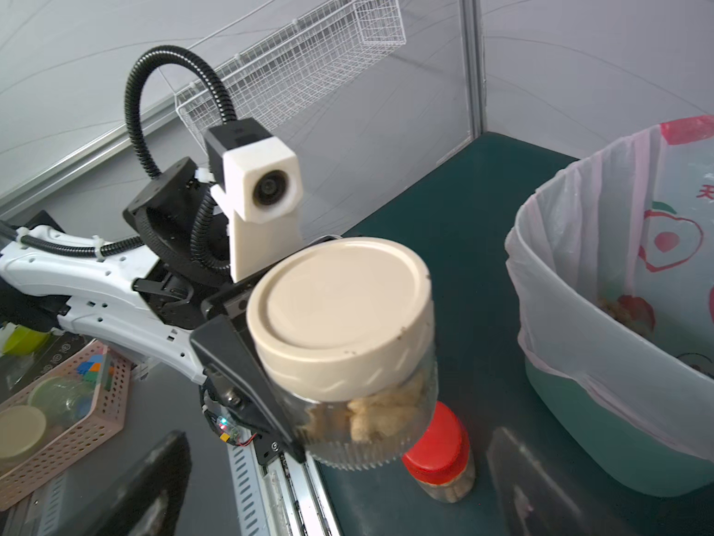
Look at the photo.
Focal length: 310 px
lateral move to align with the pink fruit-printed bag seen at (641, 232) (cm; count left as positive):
-30.9
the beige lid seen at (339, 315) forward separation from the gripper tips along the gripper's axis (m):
0.040
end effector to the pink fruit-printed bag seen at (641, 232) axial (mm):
241
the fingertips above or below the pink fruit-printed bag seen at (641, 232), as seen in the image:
below
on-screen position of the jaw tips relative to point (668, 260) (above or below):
below
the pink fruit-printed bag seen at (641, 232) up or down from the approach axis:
down
